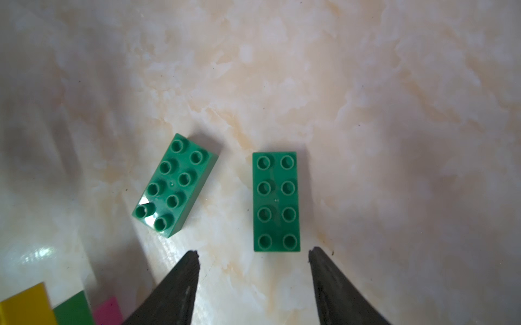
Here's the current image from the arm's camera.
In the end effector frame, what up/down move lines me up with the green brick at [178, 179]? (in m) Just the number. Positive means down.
-0.018
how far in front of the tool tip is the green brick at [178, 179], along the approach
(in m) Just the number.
0.045
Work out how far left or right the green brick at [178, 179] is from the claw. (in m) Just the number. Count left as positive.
0.054
